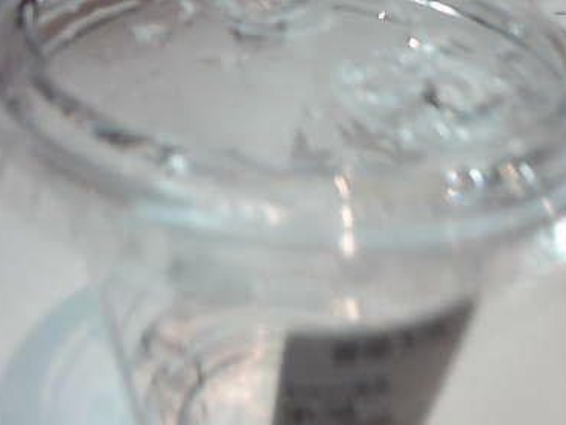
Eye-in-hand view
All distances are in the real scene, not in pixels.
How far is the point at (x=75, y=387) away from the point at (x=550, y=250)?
approx. 16.0 cm
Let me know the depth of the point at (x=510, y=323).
approx. 21.1 cm
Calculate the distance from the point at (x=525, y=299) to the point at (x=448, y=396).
approx. 5.3 cm
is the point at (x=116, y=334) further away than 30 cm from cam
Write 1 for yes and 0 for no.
0
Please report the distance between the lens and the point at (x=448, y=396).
approx. 18.7 cm
